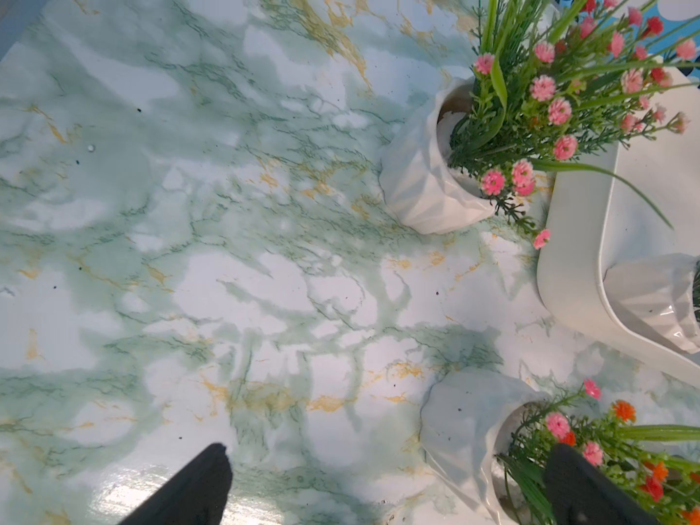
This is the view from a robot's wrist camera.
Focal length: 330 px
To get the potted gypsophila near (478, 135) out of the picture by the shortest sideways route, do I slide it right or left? right
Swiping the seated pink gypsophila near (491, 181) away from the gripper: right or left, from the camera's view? right
